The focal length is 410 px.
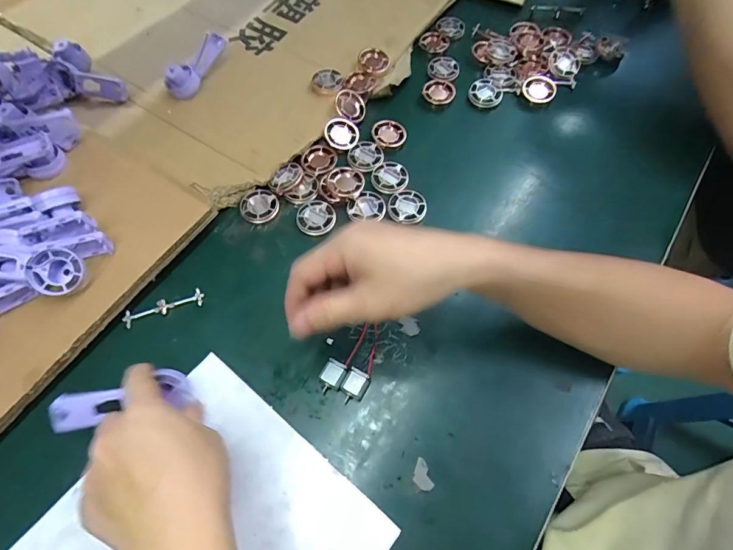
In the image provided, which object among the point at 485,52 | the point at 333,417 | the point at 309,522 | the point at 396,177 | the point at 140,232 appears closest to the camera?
the point at 309,522

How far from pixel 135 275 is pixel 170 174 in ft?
0.408

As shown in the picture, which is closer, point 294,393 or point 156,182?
point 294,393

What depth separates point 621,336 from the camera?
30.5 cm

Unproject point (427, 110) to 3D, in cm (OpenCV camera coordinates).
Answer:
(7.5, -20.1, 50.0)

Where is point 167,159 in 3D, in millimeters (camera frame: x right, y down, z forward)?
(-216, -125, 445)

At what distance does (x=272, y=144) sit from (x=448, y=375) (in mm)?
315

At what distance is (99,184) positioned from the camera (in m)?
0.417

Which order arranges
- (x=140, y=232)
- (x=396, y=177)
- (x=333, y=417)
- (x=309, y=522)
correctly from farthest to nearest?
(x=396, y=177), (x=140, y=232), (x=333, y=417), (x=309, y=522)

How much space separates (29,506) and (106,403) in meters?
0.132

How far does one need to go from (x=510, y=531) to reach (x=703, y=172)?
42.9cm

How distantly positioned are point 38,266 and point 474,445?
39.0 centimetres

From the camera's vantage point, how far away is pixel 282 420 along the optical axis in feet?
1.106

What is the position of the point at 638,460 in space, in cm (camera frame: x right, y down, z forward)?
(29.7, 20.3, 44.7)

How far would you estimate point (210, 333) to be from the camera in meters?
0.372

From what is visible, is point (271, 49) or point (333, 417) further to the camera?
point (271, 49)

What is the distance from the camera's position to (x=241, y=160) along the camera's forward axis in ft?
1.490

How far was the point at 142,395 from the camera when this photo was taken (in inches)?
10.58

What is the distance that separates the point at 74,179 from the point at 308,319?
12.66 inches

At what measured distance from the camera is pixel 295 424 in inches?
13.22

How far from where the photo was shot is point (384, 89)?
0.486 meters

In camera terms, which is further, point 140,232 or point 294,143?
point 294,143

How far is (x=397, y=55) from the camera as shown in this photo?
1.761 ft
